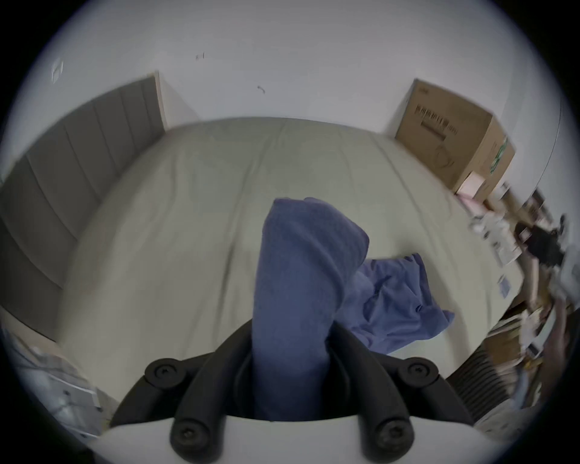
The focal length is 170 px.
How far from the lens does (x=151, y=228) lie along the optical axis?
30.8 centimetres

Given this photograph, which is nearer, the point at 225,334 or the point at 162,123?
the point at 225,334

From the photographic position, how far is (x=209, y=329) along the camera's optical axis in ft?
0.685

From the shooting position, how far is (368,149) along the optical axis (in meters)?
0.675

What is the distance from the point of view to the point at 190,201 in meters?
0.366

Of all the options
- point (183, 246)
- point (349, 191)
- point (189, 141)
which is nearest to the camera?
point (183, 246)

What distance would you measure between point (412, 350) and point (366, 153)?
0.705 m

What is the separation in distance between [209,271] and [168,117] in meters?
1.038

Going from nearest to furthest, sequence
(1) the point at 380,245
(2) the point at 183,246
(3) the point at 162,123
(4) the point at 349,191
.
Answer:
1. (2) the point at 183,246
2. (1) the point at 380,245
3. (4) the point at 349,191
4. (3) the point at 162,123

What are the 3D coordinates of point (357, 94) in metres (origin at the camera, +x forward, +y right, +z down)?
(0.740, 0.393, -0.812)

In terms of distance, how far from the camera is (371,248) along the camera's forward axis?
325 millimetres

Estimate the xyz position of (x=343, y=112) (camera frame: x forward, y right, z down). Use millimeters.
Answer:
(839, 317, -721)

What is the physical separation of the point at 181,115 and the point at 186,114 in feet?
0.114

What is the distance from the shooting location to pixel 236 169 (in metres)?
0.456

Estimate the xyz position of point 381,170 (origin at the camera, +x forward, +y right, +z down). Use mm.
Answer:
(552, 335, -228)

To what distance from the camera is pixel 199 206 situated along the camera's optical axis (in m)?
0.358

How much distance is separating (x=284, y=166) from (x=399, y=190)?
383 mm

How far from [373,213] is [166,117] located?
117.1 cm

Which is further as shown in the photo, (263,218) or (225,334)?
(263,218)

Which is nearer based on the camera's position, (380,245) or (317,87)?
(380,245)

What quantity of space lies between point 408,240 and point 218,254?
0.419 m

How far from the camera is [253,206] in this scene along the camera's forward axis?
1.213ft

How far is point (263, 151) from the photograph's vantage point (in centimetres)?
54.2
